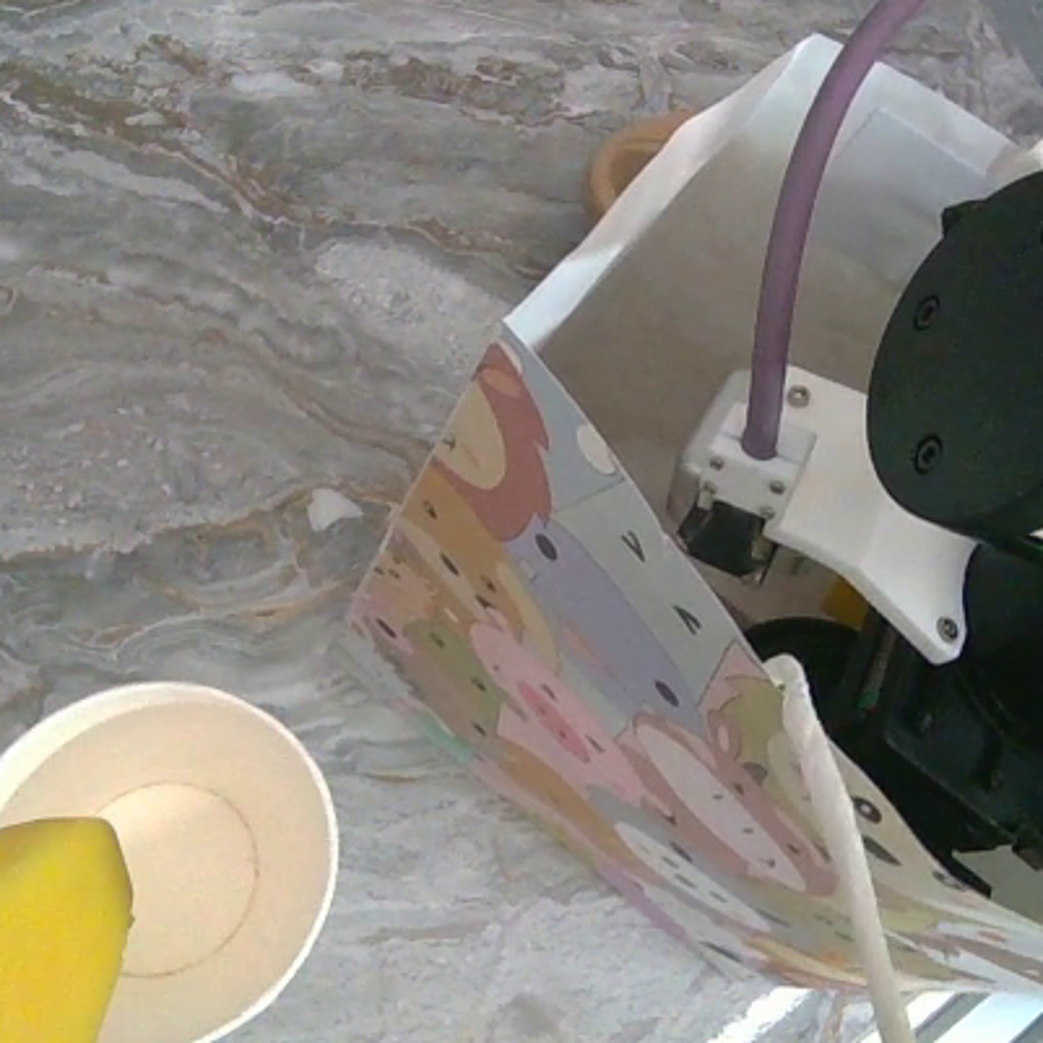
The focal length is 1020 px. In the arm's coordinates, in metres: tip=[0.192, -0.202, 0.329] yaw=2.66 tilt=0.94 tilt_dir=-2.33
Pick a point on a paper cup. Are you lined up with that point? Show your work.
Paper cup: pixel (211, 797)
Going straight down, the gripper lands at: (305, 949)
Error right in the image ≈ -0.039 m
Error up in the image ≈ 0.047 m
Image right, in the arm's axes = (cos(yaw), sin(yaw)) = (cos(2.66), sin(2.66)) = (-0.886, 0.463)
Image up, in the arm's axes = (-sin(yaw), cos(yaw)) = (-0.463, -0.886)
Move = error right × image right + error up × image up = -0.039 × (-0.886, 0.463) + 0.047 × (-0.463, -0.886) = (0.013, -0.060) m
Goal = tip + move = (0.192, -0.202) + (0.013, -0.060) = (0.205, -0.262) m
Length of the move = √(0.013² + (-0.060)²) = 0.061 m
Lined up (within 0.02 m)? 0.061 ≥ 0.02, so no
